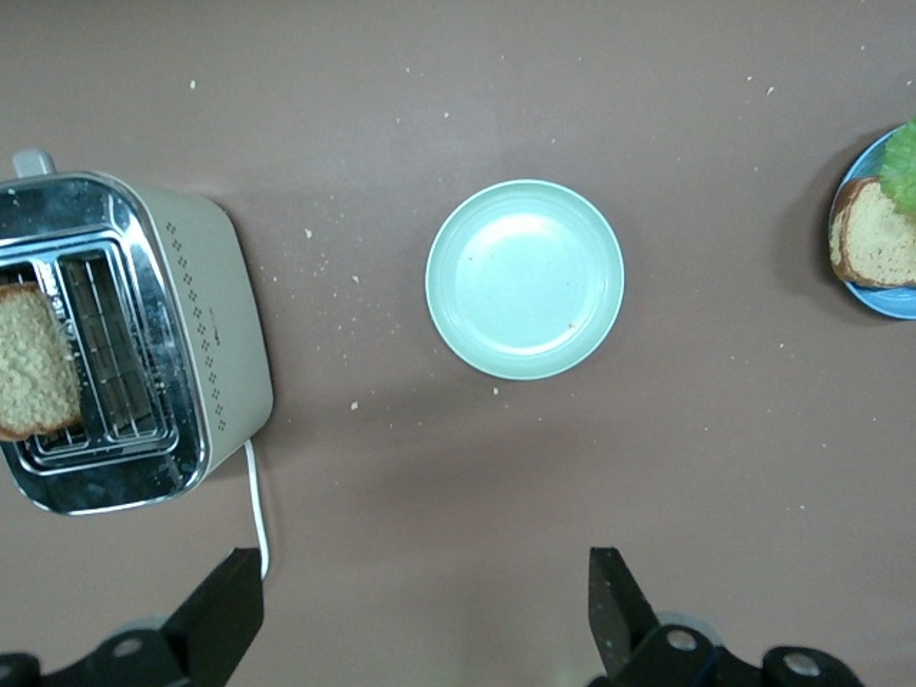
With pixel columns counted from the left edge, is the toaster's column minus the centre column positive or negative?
Negative.

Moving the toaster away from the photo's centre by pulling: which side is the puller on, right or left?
Left.

